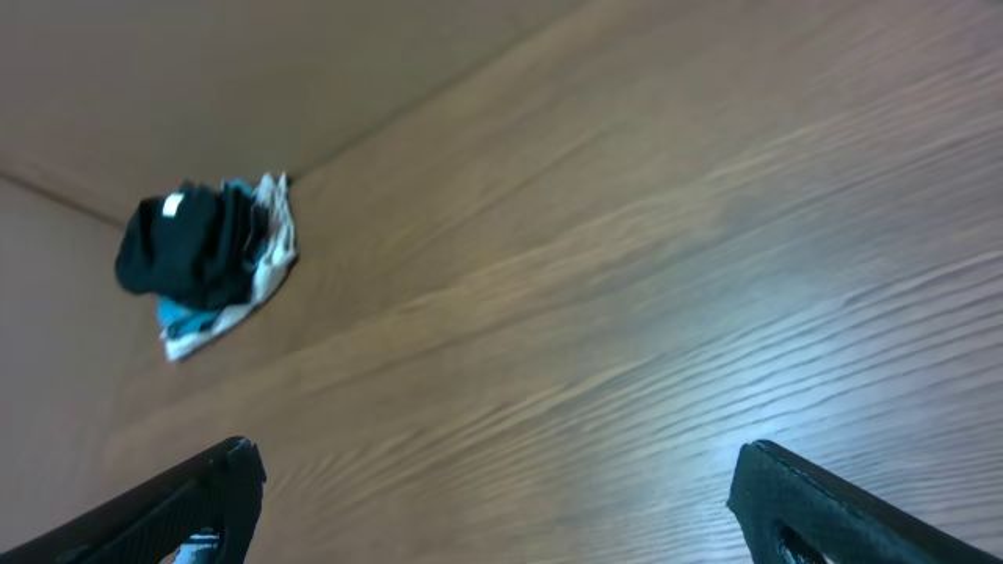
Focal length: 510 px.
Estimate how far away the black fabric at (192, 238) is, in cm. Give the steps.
Actual size ≈ 18.3 cm
Edge pixels: (176, 300), (206, 188)
Size in pixels = √((206 - 176)² + (300 - 188)²) = 116 px
Depth = focal length · actual size / size in pixels = 510 · 18.3 / 116 = 80.5 cm
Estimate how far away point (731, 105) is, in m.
0.509
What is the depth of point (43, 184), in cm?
93.5
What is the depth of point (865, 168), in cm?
41.1
